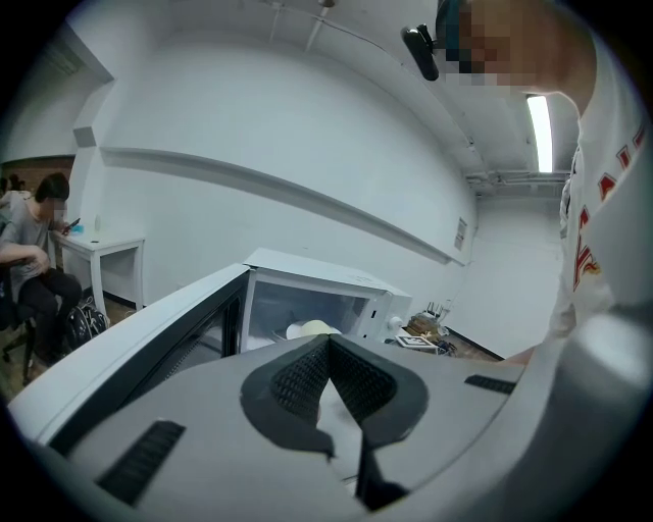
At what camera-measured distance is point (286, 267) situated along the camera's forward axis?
34.4cm

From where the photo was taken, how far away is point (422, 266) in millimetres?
2170

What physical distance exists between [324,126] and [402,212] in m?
1.21

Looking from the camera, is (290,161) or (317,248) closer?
(290,161)

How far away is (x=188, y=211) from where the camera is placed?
99.8 cm

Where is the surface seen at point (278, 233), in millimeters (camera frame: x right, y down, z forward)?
(-432, -239, 1333)

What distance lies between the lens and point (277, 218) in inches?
51.27

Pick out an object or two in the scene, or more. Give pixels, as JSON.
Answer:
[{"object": "microwave", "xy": [327, 297]}]

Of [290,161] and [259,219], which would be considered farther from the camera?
[259,219]

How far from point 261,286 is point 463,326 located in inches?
150.25

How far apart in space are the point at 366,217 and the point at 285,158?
100.9cm

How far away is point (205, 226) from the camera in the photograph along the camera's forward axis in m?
1.08

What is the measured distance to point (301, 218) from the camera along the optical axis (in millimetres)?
1385

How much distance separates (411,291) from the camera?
219.3 cm

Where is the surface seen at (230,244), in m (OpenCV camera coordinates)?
(-0.825, -0.141, 1.193)

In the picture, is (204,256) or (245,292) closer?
(245,292)

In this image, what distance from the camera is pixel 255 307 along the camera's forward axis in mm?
510

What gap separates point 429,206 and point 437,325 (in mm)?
1958
